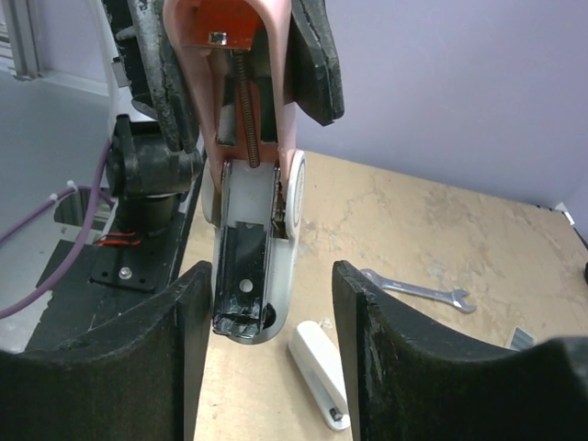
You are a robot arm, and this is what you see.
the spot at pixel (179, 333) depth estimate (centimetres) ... 9
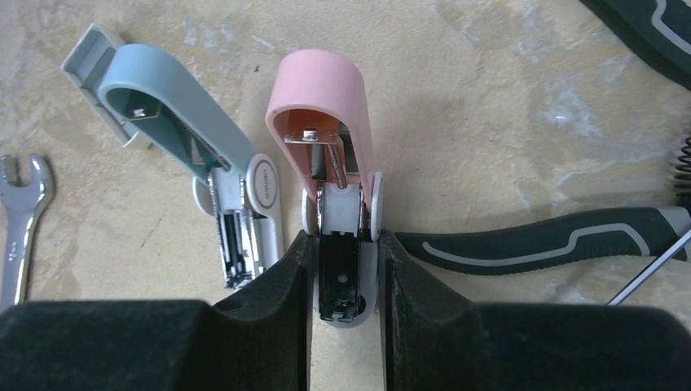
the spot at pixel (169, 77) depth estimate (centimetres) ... 10
